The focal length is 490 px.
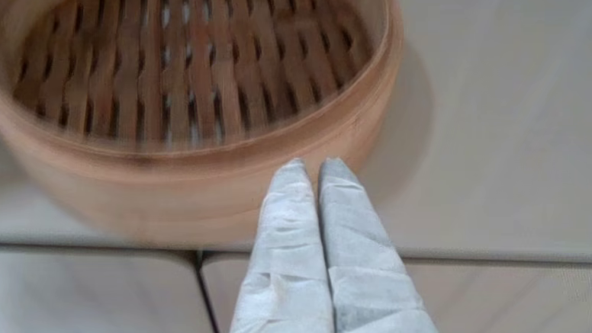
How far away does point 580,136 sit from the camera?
372 mm

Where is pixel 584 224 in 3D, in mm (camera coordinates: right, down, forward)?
(187, 38, 327)

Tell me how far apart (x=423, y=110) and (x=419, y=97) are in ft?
0.045

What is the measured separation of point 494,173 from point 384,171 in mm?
77

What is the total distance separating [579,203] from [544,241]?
0.144 ft

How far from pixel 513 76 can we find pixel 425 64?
7.0 centimetres

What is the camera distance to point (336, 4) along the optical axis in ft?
1.306

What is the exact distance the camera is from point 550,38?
441mm

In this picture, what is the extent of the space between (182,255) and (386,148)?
0.530ft

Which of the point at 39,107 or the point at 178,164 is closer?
the point at 178,164

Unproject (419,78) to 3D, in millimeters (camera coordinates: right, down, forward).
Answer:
(99, -70, 407)

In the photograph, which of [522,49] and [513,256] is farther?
[522,49]

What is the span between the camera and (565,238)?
32.0cm

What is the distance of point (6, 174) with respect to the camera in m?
0.326

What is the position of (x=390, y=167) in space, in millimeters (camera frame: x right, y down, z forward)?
(65, 1, 350)

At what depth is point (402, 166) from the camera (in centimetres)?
35.1

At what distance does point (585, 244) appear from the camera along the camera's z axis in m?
0.317

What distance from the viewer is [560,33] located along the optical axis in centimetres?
44.6

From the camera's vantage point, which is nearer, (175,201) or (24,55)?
(175,201)

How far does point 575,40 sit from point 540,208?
190mm

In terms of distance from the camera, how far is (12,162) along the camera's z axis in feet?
1.091
